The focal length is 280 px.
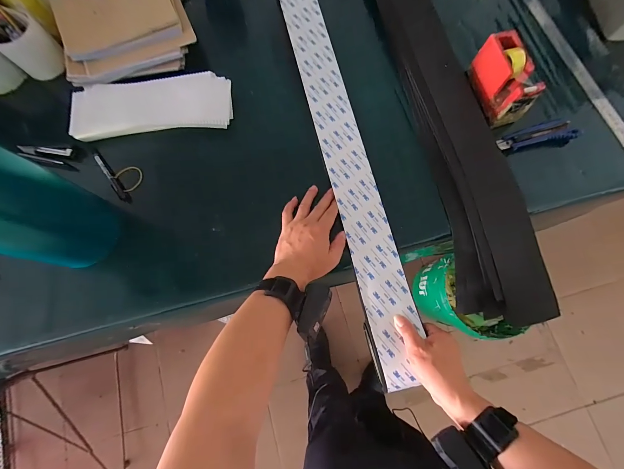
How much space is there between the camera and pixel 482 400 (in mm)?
344

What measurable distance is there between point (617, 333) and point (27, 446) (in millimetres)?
2356

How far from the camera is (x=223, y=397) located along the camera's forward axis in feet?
0.86

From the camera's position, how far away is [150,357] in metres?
1.14

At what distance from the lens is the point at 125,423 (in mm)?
1109

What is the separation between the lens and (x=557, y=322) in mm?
1139

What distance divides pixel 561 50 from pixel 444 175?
0.39 metres

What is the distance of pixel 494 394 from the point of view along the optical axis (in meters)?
1.06

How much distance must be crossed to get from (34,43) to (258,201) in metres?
0.53

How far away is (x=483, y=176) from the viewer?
0.46m

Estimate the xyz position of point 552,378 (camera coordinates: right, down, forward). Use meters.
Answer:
(0.932, 0.558, 1.083)

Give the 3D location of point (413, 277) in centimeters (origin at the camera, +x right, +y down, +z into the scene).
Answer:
(43.0, 18.2, 118.4)

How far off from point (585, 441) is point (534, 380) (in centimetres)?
24.7

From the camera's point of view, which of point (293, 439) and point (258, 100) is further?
point (293, 439)

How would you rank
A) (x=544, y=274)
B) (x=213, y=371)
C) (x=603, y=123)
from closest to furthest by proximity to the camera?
(x=213, y=371) < (x=544, y=274) < (x=603, y=123)

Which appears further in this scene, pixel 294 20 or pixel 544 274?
pixel 294 20

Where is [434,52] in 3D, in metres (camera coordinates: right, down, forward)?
(0.231, -0.343, 0.529)

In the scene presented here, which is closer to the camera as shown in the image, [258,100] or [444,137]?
[444,137]

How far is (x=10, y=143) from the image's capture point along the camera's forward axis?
2.143ft

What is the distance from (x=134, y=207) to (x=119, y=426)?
1.10 m

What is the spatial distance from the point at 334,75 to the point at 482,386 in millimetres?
1202

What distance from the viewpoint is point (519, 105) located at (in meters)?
0.48

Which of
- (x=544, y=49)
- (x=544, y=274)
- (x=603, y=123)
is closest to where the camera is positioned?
(x=544, y=274)
